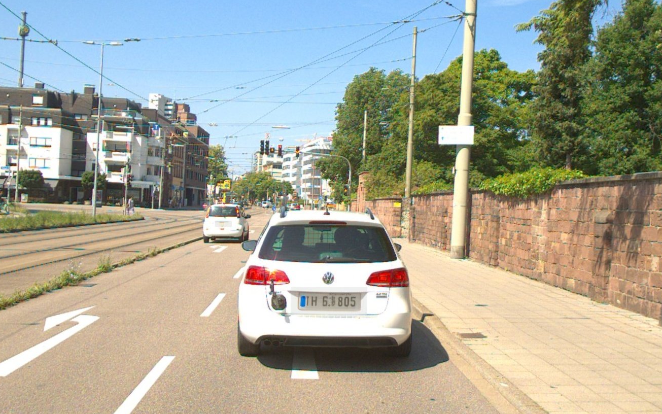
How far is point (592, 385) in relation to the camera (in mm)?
6933

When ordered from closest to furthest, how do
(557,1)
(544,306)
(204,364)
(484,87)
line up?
(204,364), (557,1), (544,306), (484,87)

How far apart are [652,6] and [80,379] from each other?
28.4 feet

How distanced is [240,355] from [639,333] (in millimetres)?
4892

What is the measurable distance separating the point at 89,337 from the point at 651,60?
814 centimetres

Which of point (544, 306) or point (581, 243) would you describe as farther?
point (581, 243)

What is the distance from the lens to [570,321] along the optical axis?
1052 centimetres

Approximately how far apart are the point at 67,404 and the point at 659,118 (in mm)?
8462

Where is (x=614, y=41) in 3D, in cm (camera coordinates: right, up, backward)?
(1843, 1025, -5344)

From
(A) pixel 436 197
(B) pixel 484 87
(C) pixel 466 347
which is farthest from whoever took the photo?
(B) pixel 484 87

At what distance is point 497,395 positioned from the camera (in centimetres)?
681

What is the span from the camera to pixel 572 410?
6141 millimetres

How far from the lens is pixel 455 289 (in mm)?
14152

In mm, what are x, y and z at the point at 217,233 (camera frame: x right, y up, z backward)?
(-4688, -1053, -33840)

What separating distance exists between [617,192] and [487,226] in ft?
29.1

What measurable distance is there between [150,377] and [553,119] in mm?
29917

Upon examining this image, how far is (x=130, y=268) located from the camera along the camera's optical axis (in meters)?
18.4

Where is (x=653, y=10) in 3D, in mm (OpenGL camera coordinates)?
(4371, 2543, -11177)

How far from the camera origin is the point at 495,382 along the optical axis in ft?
23.6

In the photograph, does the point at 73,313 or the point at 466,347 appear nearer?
the point at 466,347

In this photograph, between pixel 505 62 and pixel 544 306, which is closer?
pixel 544 306

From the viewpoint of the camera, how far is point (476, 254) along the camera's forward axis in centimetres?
2298

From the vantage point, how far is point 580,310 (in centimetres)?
1170
